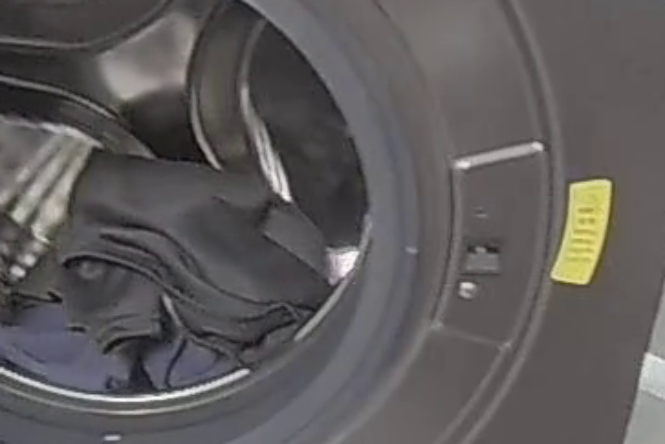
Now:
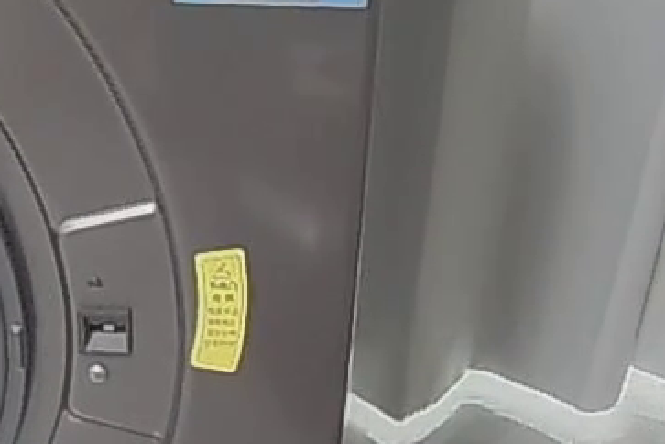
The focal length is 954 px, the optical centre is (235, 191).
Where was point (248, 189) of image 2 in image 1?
[613, 133]
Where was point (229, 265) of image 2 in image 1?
[597, 193]
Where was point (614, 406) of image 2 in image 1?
out of view
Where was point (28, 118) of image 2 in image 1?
[447, 71]
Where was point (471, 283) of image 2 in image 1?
hidden
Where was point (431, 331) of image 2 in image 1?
hidden
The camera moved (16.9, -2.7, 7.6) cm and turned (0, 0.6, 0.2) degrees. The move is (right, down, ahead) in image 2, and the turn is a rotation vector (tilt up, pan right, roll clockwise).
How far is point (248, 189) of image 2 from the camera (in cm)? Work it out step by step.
In image 1: (613, 133)
Lens distortion: too large to triangulate
Depth by eye ~ 35.2 cm
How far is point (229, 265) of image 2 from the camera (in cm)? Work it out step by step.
In image 1: (597, 193)
Lens distortion: too large to triangulate
Depth by eye ~ 36.4 cm
